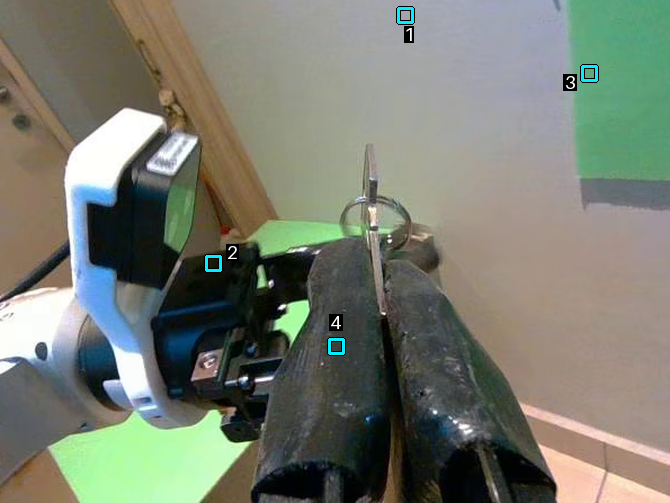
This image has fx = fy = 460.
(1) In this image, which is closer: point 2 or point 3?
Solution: point 2
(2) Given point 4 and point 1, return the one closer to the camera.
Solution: point 4
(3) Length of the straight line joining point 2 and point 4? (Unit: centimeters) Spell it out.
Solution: twelve centimetres
